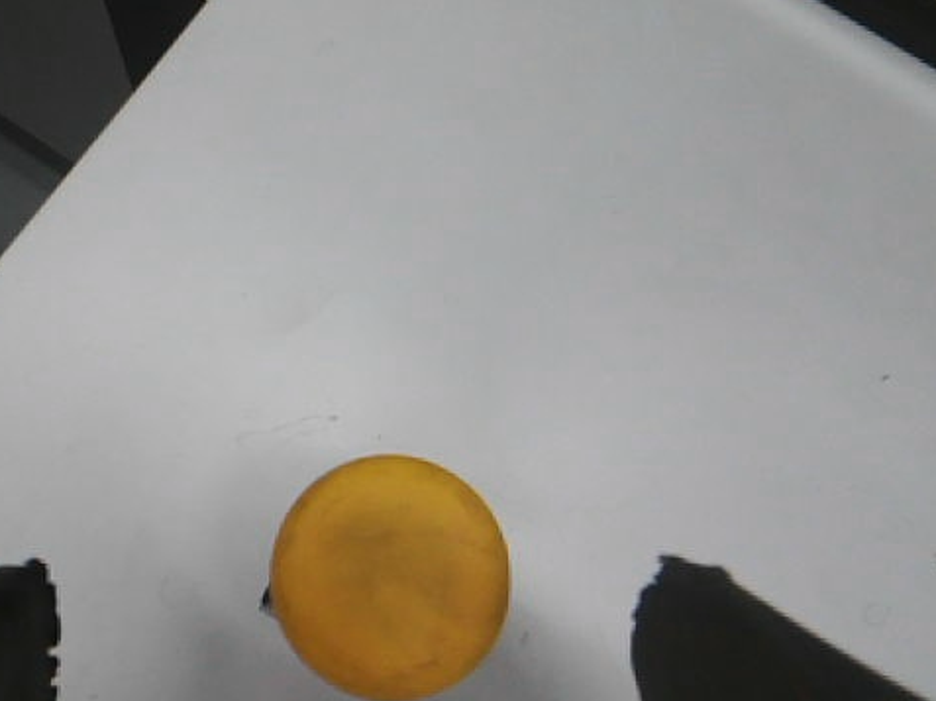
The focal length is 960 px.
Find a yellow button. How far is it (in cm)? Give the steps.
Position in the image: (391, 566)
Edge pixels: (389, 456), (389, 700)
Size in pixels = 700 - 456 = 244 px
Physical size ~ 3.8 cm
Distance = focal length * physical size / size in pixels = 960 * 3.8 / 244 = 15.0 cm
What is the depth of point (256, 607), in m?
0.222
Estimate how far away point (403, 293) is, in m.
0.241
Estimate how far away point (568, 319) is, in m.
0.242
